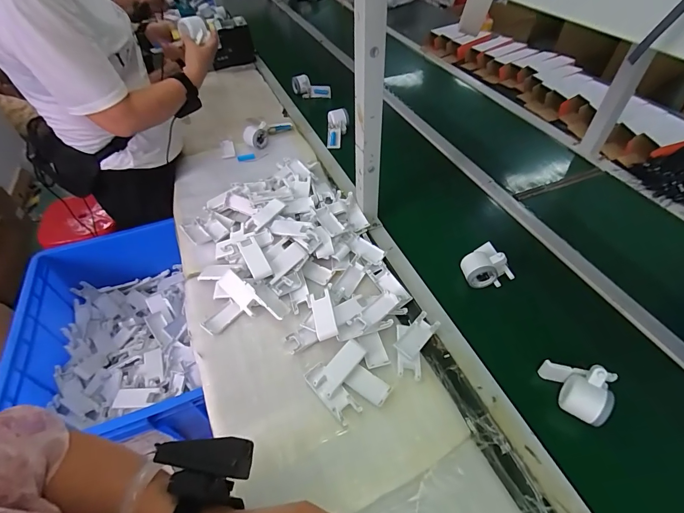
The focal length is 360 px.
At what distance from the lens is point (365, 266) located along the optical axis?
2.425 feet

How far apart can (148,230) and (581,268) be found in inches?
40.51

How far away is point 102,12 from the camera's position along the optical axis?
761 mm

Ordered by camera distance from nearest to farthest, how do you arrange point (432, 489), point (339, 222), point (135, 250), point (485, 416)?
point (432, 489) < point (485, 416) < point (339, 222) < point (135, 250)

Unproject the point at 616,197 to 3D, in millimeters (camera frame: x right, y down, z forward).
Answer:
(689, -148, 892)

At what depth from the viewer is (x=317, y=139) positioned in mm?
1089

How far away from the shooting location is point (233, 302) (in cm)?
68.8

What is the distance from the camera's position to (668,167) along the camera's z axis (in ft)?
3.03

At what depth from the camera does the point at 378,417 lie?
541mm

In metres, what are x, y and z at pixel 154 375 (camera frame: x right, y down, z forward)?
(-0.401, 0.255, 0.760)

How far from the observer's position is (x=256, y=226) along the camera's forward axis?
2.545 ft

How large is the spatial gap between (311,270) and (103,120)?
0.53 meters

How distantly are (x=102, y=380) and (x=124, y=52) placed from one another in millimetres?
729

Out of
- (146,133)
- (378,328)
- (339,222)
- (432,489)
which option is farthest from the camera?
(146,133)

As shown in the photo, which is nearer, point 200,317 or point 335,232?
point 200,317

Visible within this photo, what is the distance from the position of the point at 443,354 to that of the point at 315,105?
3.374 ft

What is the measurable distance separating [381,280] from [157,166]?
0.65 meters

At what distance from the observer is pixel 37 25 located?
2.072 ft

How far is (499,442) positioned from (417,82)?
1591mm

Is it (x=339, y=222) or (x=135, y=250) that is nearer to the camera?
(x=339, y=222)

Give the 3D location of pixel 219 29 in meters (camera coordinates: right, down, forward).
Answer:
(-0.490, -0.906, 1.421)

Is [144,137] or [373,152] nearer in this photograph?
[373,152]

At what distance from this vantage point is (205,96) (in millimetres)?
1256
